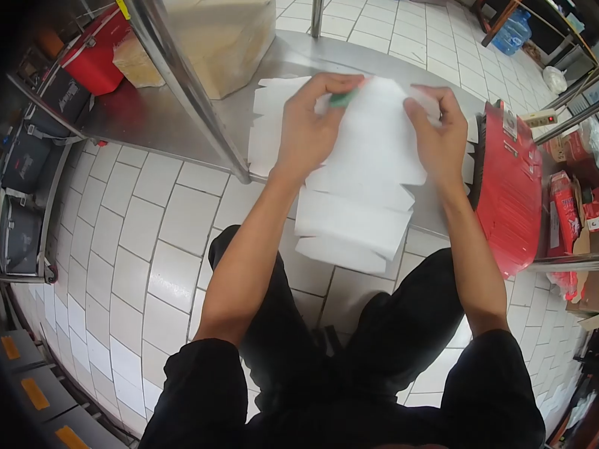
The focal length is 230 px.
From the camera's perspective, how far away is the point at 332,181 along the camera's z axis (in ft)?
1.107

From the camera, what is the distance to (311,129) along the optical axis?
0.231m

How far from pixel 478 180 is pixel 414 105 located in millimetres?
494

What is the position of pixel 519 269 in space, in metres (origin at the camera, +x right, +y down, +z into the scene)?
(0.604, 0.134, 0.410)

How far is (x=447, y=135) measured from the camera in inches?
8.11

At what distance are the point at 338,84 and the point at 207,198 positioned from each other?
61.1 cm

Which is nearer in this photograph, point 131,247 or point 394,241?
point 394,241

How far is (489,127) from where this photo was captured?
44.1 cm

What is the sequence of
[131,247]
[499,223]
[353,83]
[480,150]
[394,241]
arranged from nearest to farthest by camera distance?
[353,83] → [394,241] → [499,223] → [480,150] → [131,247]

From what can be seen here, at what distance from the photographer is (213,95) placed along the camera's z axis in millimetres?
567

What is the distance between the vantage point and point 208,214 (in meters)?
0.714

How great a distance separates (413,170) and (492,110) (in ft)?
1.757

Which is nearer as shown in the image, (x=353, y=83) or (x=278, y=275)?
(x=353, y=83)

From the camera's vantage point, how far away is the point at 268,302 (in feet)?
1.277

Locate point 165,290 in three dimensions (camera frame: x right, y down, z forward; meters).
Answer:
(-0.476, 0.229, 0.688)

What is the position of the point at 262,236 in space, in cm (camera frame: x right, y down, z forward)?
(-4.3, 1.4, 26.8)

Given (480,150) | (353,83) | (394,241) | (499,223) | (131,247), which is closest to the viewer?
(353,83)

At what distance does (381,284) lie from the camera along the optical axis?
26.23 inches

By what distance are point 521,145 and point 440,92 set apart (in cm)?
57.1

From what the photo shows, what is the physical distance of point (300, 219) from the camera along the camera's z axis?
15.37 inches

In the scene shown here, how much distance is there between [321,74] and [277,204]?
0.158 metres

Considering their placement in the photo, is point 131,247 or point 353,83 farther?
point 131,247

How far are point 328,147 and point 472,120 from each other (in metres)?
0.681
